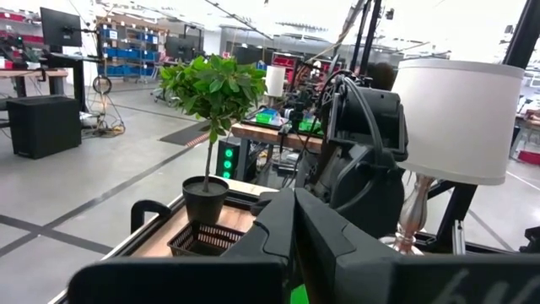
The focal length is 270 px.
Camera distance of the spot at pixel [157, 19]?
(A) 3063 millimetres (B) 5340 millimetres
(B)
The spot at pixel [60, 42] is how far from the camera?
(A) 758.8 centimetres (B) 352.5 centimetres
(B)
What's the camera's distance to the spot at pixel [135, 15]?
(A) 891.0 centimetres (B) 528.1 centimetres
(B)
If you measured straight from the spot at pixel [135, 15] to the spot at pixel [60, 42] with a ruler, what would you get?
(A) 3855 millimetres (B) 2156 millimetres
(B)
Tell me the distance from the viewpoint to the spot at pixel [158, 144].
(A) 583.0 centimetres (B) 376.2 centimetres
(B)
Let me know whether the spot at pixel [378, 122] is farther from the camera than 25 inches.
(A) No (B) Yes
(A)
